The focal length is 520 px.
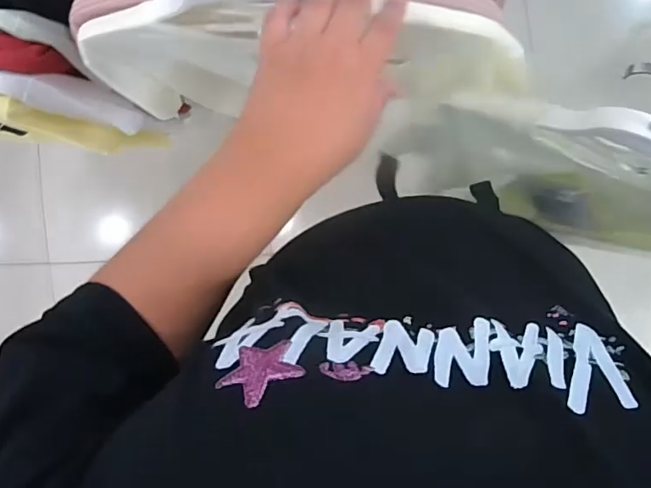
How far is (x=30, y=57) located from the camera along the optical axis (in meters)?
0.520

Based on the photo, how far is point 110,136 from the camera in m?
0.713

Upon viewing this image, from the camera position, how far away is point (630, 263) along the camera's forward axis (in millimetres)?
1479

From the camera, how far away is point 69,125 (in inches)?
24.97

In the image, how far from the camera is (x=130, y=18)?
434 millimetres

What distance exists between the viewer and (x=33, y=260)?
1837 mm
